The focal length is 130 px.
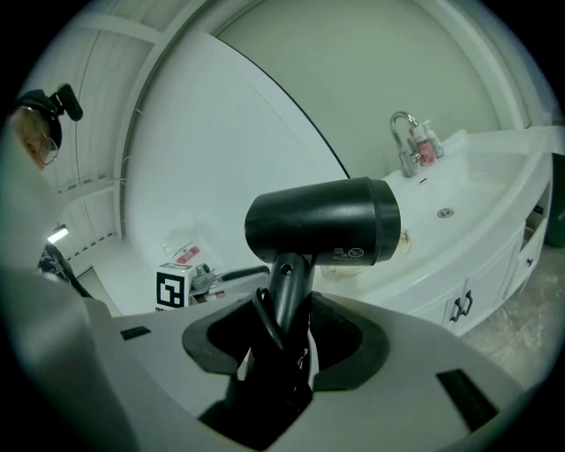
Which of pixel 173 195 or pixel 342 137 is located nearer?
pixel 342 137

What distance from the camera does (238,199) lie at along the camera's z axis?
76.4 cm

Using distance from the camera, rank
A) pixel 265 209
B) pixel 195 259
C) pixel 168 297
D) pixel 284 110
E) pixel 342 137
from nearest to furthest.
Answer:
pixel 265 209 < pixel 168 297 < pixel 284 110 < pixel 342 137 < pixel 195 259

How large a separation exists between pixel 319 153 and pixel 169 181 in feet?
3.773

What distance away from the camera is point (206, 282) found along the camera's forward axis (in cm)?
19.7

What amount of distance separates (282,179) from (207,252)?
2.861 ft

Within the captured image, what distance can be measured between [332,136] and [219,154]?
0.653m

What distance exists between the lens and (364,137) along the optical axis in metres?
0.589

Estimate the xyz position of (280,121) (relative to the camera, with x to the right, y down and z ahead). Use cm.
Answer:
(-1.7, -49.1, 53.9)

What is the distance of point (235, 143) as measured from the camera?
636 mm

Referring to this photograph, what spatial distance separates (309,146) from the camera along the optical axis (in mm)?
557

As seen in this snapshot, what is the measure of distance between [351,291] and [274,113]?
754 millimetres

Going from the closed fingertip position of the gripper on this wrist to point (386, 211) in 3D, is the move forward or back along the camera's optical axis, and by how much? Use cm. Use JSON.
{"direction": "back", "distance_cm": 2.0}

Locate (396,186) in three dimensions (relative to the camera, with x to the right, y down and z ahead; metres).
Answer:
(0.489, -0.166, 0.464)

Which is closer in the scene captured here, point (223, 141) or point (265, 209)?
point (265, 209)

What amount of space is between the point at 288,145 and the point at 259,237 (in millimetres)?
608

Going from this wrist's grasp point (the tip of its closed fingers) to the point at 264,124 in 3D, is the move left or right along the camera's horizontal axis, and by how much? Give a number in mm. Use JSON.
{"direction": "left", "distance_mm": 88}

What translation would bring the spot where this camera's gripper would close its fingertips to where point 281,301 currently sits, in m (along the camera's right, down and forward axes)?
(0.005, 0.006, -0.013)

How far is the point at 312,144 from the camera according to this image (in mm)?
548

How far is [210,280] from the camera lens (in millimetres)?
208

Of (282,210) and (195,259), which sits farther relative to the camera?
(195,259)

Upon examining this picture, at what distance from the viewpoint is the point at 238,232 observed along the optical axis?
0.863 m

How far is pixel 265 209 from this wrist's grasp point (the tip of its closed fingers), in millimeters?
67

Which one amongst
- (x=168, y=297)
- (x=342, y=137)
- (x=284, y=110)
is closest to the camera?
(x=168, y=297)

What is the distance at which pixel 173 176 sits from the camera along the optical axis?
0.845 m

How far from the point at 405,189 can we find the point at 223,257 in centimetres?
121.5

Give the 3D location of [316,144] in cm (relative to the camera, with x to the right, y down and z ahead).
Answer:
(14.9, -36.7, 54.4)
